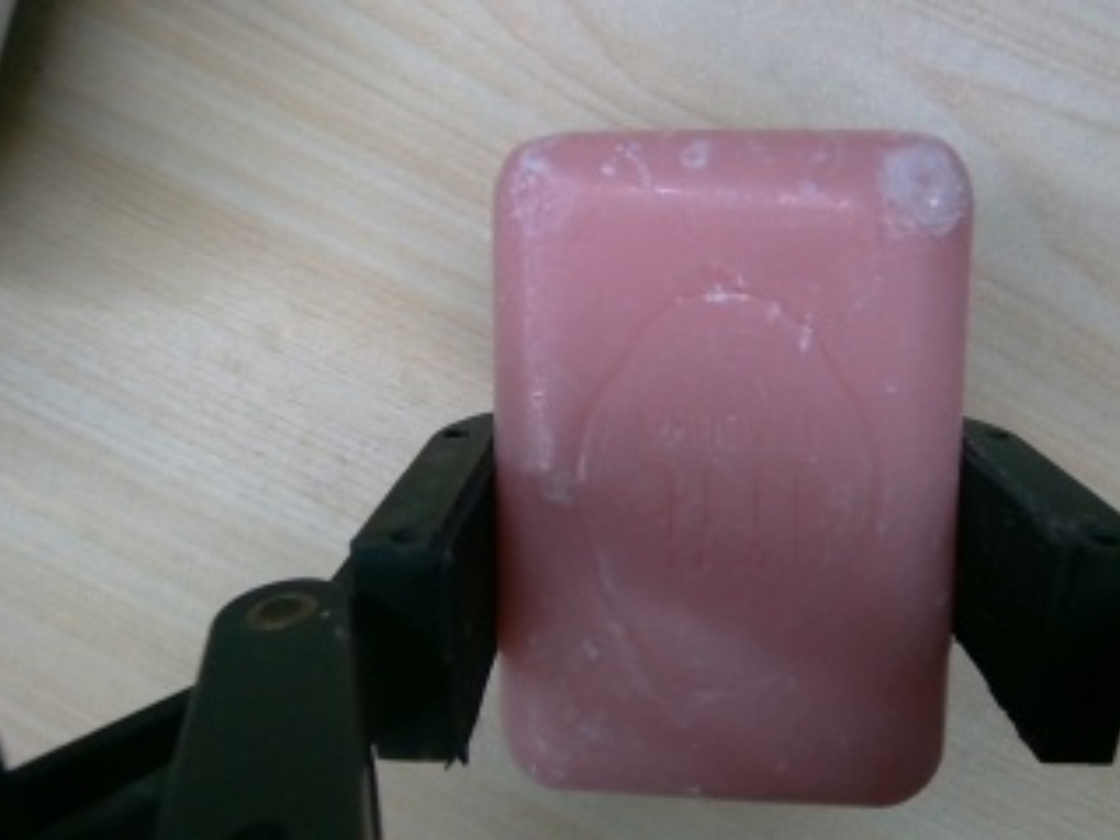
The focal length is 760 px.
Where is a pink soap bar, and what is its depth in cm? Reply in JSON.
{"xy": [736, 264], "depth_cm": 7.8}
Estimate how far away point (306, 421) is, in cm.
14.3
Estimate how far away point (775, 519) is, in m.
0.081
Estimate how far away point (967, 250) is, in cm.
7.9
